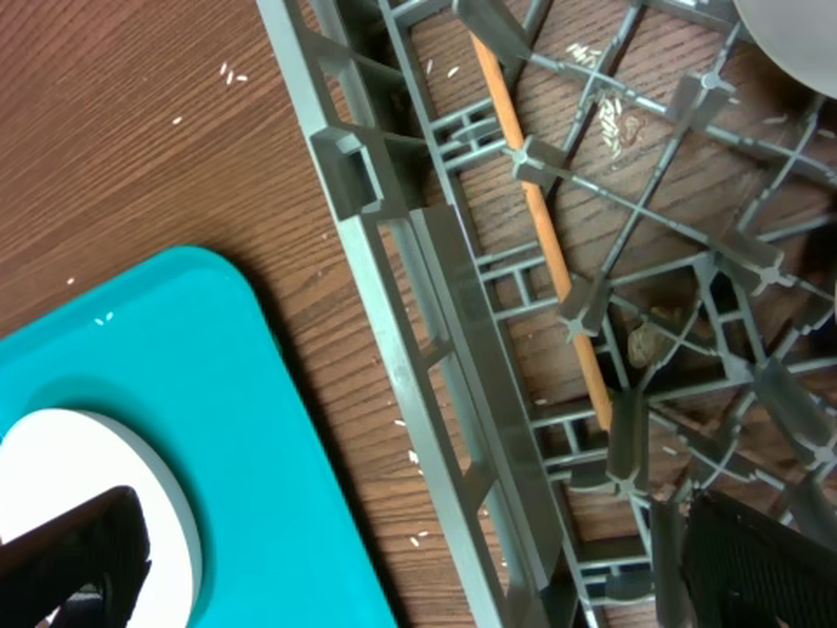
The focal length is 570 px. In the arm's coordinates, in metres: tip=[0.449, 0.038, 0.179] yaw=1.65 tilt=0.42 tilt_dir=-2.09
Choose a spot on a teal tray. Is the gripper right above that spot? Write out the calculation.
Teal tray: pixel (171, 367)
Where the gripper would land: (552, 315)
Gap right in the picture ≈ -0.233 m
Gap up in the picture ≈ -0.054 m
Picture right, in the arm's axes = (cos(yaw), sin(yaw)) = (cos(1.65), sin(1.65)) = (-0.079, 0.997)
Picture up, in the arm's axes = (-sin(yaw), cos(yaw)) = (-0.997, -0.079)
Move = gap right × picture right + gap up × picture up = -0.233 × (-0.079, 0.997) + (-0.054) × (-0.997, -0.079) = (0.072, -0.228) m
Target = tip + move = (0.449, 0.038) + (0.072, -0.228) = (0.521, -0.190) m
Length of the move = √(0.072² + (-0.228)²) = 0.239 m
Lined up (within 0.02 m)? 0.239 ≥ 0.02, so no
